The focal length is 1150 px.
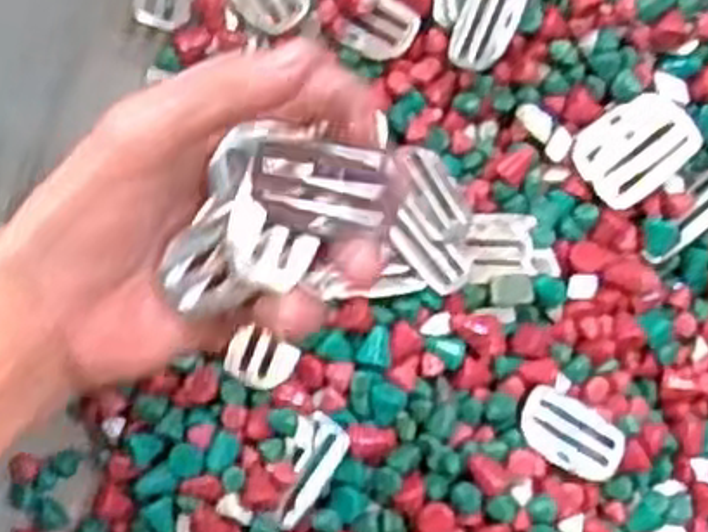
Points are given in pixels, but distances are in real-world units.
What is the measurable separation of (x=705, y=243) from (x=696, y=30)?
0.090 meters

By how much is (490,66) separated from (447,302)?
0.100 m

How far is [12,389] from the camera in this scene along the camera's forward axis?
0.324 meters

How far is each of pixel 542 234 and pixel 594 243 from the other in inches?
0.86

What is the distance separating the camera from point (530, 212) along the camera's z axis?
49.4 cm

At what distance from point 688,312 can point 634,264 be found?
36 mm

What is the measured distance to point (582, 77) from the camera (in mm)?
489

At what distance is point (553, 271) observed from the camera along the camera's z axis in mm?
485

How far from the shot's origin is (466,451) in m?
0.464

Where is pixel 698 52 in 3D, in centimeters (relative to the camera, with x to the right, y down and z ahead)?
(14.4, -8.9, 48.8)

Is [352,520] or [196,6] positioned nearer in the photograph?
[352,520]

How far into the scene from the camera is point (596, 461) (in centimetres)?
47.6

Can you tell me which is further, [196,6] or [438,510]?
[196,6]

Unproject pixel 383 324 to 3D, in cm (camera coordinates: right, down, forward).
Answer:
(1.2, 2.4, 46.8)

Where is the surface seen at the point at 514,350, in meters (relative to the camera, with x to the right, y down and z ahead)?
(0.068, 0.036, 0.487)

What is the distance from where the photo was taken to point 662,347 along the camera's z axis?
496 mm

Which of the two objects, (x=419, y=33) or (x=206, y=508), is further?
(x=419, y=33)

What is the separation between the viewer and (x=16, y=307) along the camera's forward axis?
1.045 feet

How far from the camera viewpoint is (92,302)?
32.8 centimetres

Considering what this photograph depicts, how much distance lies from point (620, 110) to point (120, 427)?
246 mm
